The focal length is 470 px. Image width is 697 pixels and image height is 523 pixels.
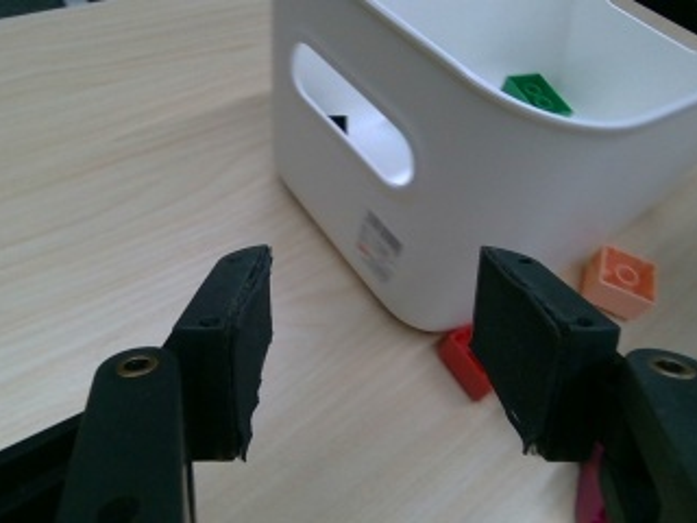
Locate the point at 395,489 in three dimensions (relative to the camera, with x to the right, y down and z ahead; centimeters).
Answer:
(2.1, 10.0, 20.8)

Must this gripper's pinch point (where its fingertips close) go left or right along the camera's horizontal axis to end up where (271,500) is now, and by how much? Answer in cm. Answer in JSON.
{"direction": "left", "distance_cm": 3.9}

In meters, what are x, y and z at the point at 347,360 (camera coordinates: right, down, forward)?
(-0.001, 0.050, 0.240)

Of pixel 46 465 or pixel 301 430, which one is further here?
pixel 301 430

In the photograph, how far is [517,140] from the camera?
139 millimetres

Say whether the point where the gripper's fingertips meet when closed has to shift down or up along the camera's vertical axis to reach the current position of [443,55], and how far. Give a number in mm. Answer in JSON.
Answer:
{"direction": "up", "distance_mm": 69}

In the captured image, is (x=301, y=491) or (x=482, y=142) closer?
(x=482, y=142)

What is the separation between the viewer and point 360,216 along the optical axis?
0.742ft

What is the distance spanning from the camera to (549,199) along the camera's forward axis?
15.8 centimetres

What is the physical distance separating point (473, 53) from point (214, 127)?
20.3 cm

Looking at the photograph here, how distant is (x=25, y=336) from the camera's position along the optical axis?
0.728ft

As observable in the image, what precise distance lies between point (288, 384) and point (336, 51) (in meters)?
0.150

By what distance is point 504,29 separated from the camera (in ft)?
1.166

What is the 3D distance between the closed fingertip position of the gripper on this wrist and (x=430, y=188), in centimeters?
7.4

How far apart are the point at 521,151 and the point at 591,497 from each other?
165 millimetres

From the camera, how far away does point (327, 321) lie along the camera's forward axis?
0.824 ft

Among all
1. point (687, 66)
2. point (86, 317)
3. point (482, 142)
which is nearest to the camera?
point (482, 142)

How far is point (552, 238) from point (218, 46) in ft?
1.040

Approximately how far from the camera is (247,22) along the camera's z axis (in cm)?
41.3

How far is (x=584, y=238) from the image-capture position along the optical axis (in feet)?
0.802

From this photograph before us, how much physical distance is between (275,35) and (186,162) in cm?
11.5

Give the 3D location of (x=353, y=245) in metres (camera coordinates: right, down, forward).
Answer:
(0.003, -0.008, 0.244)

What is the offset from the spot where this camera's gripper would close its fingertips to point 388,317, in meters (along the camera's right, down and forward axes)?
(0.015, 0.023, 0.145)

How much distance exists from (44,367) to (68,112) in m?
0.188

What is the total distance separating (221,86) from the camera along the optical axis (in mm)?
356

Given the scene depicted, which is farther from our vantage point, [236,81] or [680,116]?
[236,81]

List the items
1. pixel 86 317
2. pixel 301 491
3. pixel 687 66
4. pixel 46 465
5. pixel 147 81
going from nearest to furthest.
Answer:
pixel 46 465 < pixel 301 491 < pixel 86 317 < pixel 687 66 < pixel 147 81
